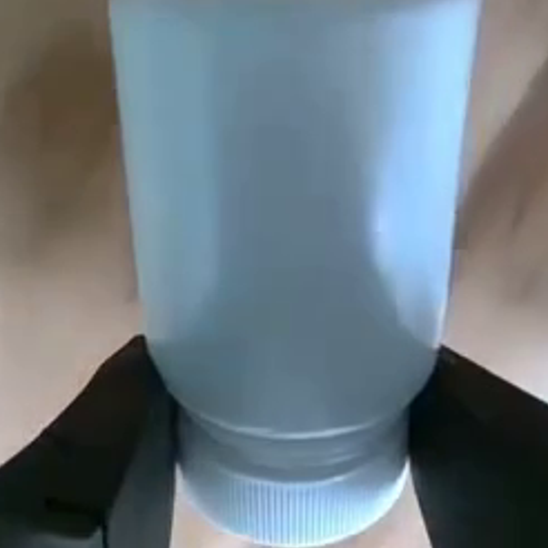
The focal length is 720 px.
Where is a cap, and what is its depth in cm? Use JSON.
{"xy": [292, 509], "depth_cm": 8.6}
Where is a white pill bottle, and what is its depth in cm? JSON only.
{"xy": [286, 199], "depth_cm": 7.1}
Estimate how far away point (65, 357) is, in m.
0.129
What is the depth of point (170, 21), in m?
0.067
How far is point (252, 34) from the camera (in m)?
0.065
